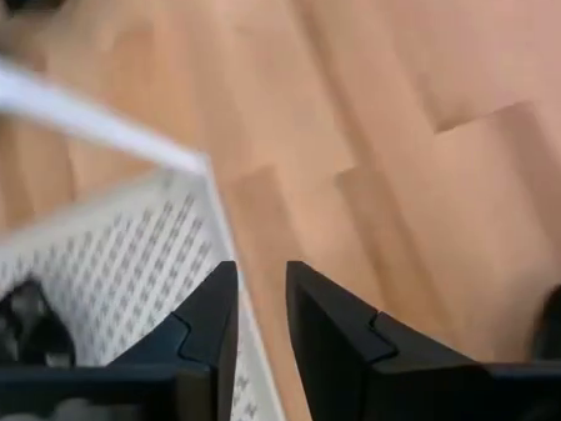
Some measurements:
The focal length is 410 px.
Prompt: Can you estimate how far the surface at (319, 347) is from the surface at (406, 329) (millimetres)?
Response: 19 mm

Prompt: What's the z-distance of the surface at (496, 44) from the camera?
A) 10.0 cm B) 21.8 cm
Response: B

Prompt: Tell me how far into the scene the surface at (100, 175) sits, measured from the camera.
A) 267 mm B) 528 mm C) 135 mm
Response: A

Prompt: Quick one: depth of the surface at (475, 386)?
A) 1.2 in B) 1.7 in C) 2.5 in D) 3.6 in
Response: B

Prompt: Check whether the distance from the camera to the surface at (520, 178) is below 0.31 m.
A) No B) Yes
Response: B

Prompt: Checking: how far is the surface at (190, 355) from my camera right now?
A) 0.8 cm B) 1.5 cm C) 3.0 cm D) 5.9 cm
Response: D

